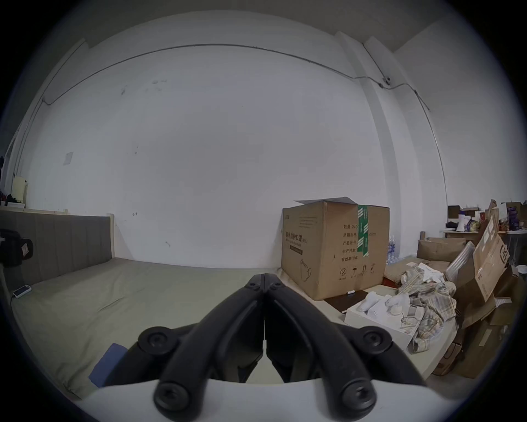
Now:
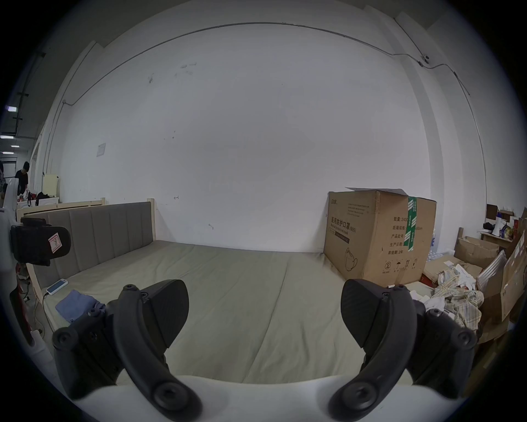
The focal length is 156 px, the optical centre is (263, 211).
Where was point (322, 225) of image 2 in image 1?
[277, 241]
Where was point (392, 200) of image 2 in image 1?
[341, 209]
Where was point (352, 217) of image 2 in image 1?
[303, 230]
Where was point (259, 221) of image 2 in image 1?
[215, 239]
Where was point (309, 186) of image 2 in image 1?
[263, 203]
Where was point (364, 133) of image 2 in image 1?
[317, 152]
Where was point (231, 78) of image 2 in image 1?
[196, 98]
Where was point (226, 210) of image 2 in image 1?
[182, 227]
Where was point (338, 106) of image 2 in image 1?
[293, 127]
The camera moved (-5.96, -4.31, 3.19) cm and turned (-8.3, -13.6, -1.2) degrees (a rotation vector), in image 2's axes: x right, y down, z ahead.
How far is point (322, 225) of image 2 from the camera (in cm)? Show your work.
Same point in image 1: (277, 241)
Lens distortion: small
With the camera's turn undone = (277, 241) rotated by (8.3, 13.6, 1.2) degrees = (315, 220)
Shift in x = 315 - 322 = -7 px, too small to triangulate
Depth by eye: about 118.8 cm
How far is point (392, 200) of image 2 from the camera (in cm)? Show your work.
Same point in image 1: (341, 209)
Lens distortion: too large to triangulate
Depth by eye: about 55.5 cm
